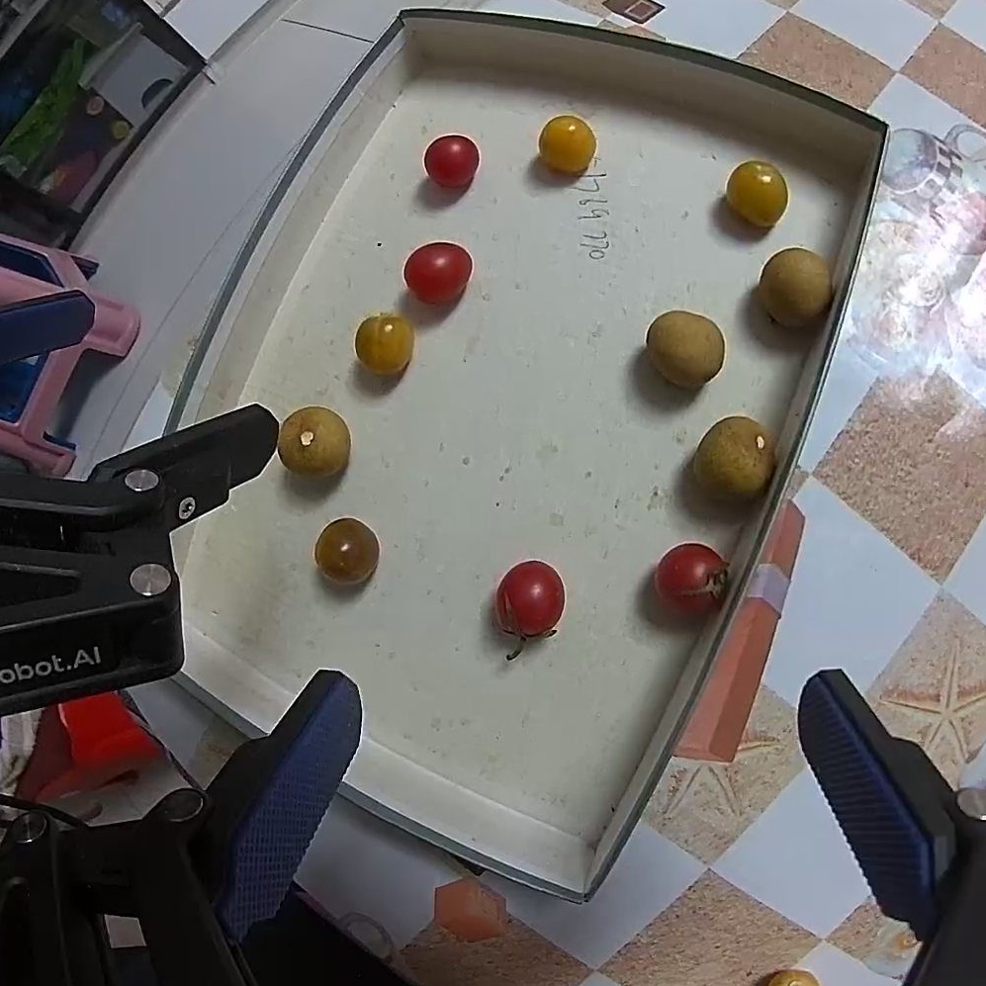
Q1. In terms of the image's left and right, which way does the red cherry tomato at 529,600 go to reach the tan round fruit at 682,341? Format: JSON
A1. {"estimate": "right"}

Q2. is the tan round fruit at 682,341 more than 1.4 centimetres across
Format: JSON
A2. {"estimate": true}

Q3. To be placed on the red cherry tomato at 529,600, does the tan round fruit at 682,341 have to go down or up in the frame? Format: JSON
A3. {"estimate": "down"}

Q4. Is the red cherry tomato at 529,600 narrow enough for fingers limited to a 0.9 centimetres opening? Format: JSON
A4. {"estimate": false}

